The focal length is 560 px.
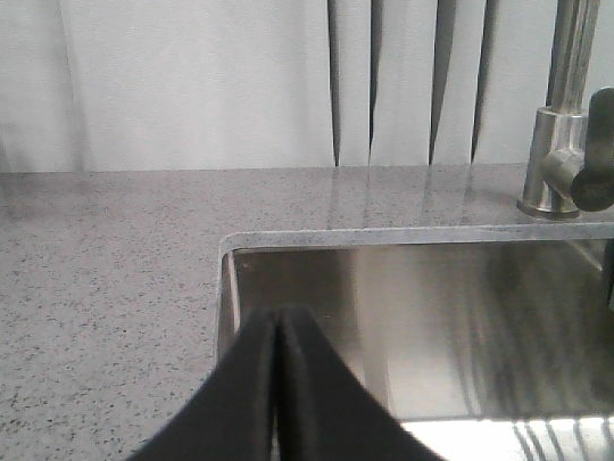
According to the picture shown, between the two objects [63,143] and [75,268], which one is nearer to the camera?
[75,268]

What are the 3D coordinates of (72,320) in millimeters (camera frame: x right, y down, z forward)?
(-143, 55, 341)

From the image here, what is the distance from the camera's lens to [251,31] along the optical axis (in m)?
0.60

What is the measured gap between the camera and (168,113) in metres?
0.62

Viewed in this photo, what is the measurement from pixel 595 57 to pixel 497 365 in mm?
347

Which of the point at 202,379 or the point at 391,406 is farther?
the point at 391,406

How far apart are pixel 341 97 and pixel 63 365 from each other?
1.389 ft

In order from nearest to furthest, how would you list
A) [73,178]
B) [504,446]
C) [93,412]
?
[93,412] → [504,446] → [73,178]

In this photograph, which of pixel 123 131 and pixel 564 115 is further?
pixel 123 131

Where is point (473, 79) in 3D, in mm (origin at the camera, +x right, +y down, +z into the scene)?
(183, -167, 622)

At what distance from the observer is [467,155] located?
65.3cm

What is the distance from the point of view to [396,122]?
0.64 m

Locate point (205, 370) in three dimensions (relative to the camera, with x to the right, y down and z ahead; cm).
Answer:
(-5.5, 7.5, 30.3)

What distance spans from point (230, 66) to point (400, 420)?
402 millimetres

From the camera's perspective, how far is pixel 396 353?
1.730 feet

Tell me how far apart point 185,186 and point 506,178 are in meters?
0.34

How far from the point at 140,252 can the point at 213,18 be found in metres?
0.29

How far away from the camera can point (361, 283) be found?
0.49 meters

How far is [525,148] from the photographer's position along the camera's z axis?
2.141 ft

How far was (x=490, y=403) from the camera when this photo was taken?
0.55 metres

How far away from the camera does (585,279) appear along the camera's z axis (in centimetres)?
52.0

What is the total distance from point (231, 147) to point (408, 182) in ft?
0.66

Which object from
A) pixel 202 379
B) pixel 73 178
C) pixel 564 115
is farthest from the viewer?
pixel 73 178
